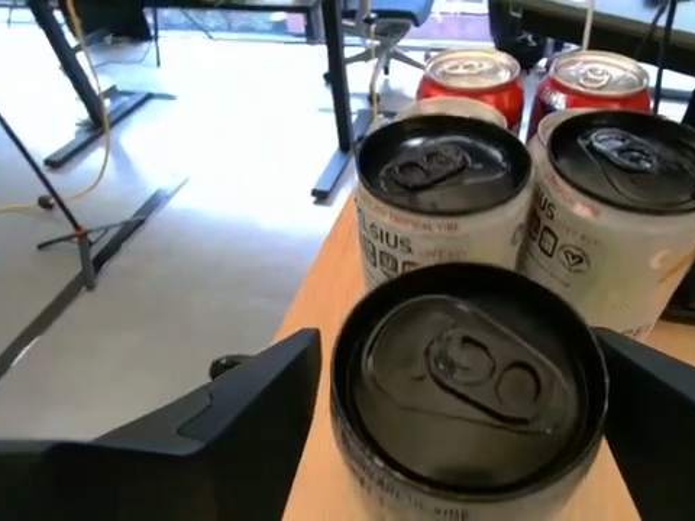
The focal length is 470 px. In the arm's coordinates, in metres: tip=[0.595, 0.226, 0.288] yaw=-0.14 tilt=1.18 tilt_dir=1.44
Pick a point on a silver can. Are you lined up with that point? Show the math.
Silver can: at (466, 384)
Where the gripper would land if lowered straight down: (447, 347)
Offset right in the picture ≈ 0.003 m
Offset up in the picture ≈ -0.018 m
Picture right, in the arm's axes = (cos(yaw), sin(yaw)) = (cos(-0.14), sin(-0.14)) = (0.990, -0.140)
Picture up, in the arm's axes = (-sin(yaw), cos(yaw)) = (0.140, 0.990)
Move = offset right × picture right + offset up × picture up = 0.003 × (0.990, -0.140) + (-0.018) × (0.140, 0.990) = (0.000, -0.018) m
Goal = tip + move = (0.595, 0.226) + (0.000, -0.018) = (0.595, 0.208) m
Distance to move = √(0.000² + (-0.018)²) = 0.018 m
Lined up (within 0.02 m)? 0.018 < 0.02, so yes
